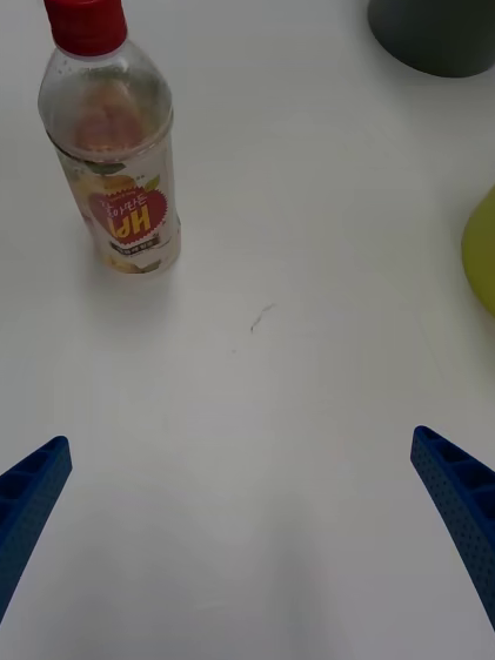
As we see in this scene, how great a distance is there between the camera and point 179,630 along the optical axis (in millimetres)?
279

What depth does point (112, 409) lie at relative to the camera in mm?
316

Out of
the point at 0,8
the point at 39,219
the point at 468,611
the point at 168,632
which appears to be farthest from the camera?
the point at 0,8

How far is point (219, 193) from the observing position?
387 mm

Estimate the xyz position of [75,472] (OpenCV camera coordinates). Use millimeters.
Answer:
(-112, 93, 300)

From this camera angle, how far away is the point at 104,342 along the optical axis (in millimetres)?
332

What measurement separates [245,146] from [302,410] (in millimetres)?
237

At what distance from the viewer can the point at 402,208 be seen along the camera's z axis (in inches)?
16.07

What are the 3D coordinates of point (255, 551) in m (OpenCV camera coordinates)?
(0.005, 0.142, 0.299)

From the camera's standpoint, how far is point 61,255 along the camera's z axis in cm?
35.0

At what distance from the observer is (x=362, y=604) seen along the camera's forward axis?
300mm

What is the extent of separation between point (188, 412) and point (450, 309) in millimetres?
228

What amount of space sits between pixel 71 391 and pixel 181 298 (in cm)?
10.3

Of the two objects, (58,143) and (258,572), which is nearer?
(58,143)

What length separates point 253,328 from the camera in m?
0.35

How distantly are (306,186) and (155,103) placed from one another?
8.15 inches

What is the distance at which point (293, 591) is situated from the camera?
0.29 metres

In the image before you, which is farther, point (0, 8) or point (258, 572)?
point (0, 8)

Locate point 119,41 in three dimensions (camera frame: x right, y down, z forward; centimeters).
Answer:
(-5.4, -12.2, 18.9)

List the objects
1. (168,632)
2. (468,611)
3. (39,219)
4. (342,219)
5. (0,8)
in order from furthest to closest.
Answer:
(0,8)
(342,219)
(39,219)
(468,611)
(168,632)

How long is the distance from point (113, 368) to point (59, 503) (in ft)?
0.30

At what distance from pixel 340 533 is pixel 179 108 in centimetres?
37.3

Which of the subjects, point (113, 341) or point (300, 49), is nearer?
point (113, 341)
